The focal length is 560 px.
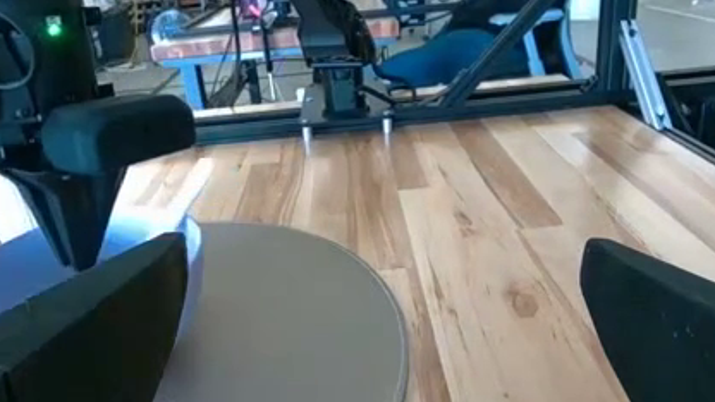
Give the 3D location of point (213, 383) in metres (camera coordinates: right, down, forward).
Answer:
(-0.088, 0.111, 0.343)

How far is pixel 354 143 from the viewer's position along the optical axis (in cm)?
72.9

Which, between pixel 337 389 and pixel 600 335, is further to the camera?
pixel 337 389

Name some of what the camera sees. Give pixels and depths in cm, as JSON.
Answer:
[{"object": "bowl", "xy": [0, 277], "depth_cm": 35.0}, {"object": "table", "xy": [480, 225], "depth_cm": 50.1}]

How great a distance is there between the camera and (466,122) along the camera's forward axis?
770 mm

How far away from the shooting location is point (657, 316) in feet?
0.290

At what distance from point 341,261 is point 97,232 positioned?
7.90 inches

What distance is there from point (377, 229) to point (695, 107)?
560 mm

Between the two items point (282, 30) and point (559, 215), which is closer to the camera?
point (559, 215)

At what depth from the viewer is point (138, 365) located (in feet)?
0.283

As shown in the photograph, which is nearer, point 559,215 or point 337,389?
point 337,389

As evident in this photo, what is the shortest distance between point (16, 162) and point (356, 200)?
33.3 cm

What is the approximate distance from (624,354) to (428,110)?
0.708 metres

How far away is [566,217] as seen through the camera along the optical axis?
1.646ft

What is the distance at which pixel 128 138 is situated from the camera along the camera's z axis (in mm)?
240

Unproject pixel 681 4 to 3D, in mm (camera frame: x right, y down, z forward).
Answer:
(2236, -1359, 3790)

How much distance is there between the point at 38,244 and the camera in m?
0.377

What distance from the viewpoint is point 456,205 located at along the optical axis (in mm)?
541
